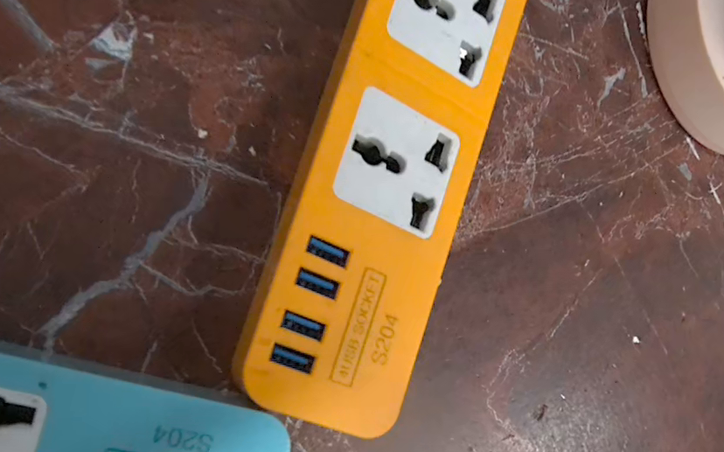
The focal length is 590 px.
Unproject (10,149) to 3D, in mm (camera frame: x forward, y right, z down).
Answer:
(188, -97, -18)

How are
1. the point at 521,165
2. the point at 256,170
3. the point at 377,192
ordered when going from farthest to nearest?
the point at 521,165, the point at 256,170, the point at 377,192

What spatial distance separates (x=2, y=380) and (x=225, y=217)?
0.08m

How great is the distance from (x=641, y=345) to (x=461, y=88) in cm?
13.5

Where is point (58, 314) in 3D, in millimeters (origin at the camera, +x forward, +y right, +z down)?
(183, -87, 26)

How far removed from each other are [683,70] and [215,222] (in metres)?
0.20

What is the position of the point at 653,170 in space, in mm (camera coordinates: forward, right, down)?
(256, 131, -23)

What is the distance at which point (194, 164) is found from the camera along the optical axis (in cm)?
20.1

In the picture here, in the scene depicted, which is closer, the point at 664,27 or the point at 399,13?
the point at 399,13

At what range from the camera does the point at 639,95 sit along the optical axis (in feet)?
0.85

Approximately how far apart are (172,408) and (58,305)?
0.05 meters

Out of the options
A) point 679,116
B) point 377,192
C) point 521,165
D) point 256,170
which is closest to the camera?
point 377,192

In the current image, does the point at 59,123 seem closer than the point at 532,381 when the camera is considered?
Yes

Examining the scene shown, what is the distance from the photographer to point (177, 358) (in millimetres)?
190

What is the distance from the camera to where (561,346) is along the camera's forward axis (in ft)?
0.76

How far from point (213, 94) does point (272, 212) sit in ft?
0.13

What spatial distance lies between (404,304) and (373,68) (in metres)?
0.07

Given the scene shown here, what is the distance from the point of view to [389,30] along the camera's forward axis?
193 mm

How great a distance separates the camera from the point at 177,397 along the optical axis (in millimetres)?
160

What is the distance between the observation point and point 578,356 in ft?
0.76

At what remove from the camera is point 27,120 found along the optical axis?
19.0 cm

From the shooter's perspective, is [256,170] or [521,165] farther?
[521,165]

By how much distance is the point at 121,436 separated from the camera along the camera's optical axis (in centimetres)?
15.5
